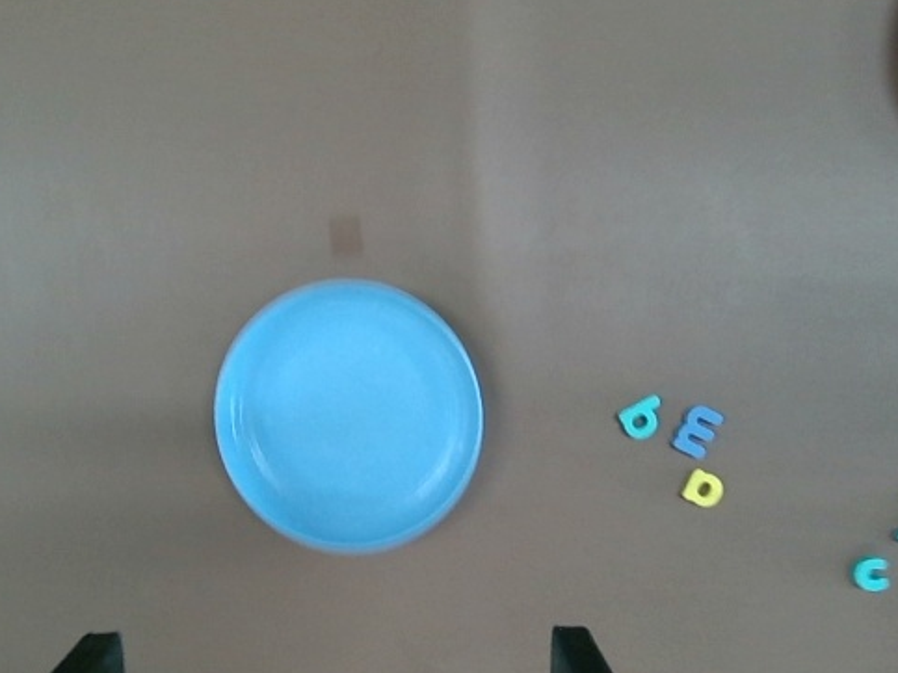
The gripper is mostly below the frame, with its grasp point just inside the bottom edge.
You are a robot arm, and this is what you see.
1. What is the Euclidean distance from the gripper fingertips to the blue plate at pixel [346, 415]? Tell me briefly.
0.385 m, roughly.
